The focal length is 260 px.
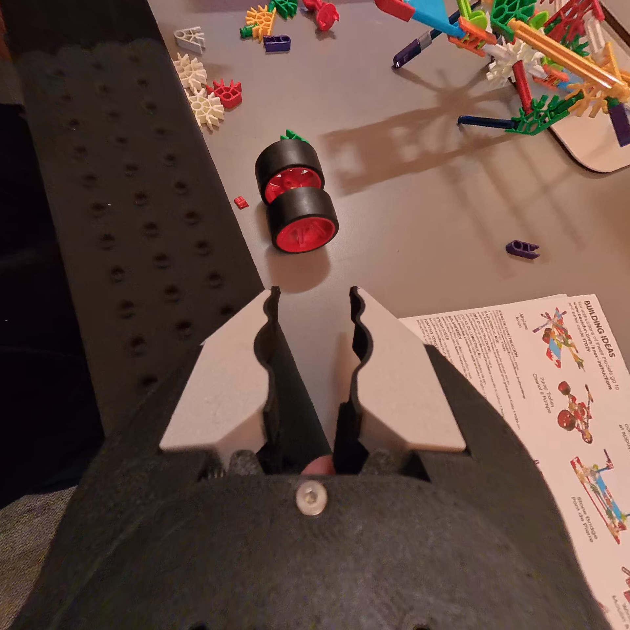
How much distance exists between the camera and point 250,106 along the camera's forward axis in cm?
21.5

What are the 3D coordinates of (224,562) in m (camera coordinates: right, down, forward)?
(-0.014, 0.039, 0.042)

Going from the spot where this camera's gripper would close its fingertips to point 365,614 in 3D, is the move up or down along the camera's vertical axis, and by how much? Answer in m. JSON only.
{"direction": "down", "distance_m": 0.057}

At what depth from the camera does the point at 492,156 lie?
23.5 cm

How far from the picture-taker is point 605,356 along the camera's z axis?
17.3cm

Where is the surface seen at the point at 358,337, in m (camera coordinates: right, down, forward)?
(0.018, 0.009, 0.108)

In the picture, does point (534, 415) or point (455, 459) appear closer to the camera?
point (455, 459)

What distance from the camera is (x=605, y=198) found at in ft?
0.781

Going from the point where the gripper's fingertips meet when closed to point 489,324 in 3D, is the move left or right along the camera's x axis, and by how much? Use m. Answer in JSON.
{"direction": "right", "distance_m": 0.113}

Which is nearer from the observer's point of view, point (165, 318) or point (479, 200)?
point (165, 318)

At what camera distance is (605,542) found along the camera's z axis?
0.138 metres

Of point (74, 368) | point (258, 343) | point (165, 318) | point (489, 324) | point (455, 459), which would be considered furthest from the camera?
point (74, 368)

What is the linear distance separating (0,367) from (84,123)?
16.7 cm

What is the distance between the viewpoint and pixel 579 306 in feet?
0.597

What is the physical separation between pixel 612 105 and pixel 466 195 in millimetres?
85

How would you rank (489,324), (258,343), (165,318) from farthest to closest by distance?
(489,324), (165,318), (258,343)

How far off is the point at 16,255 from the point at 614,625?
37.5cm

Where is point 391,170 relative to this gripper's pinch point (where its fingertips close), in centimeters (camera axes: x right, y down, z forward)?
(6.2, -10.4, 6.4)

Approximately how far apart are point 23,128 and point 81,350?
164mm

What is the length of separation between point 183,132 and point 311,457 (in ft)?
0.711

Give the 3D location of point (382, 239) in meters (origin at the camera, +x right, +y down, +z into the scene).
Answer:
(0.051, -0.057, 0.198)

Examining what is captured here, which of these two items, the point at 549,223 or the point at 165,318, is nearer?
the point at 165,318

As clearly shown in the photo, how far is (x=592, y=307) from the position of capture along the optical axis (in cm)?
18.2

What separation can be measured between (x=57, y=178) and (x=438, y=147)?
0.278m

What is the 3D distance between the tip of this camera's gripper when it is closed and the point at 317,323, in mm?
30

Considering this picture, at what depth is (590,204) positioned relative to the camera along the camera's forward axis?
234 mm

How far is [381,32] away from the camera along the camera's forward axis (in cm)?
26.1
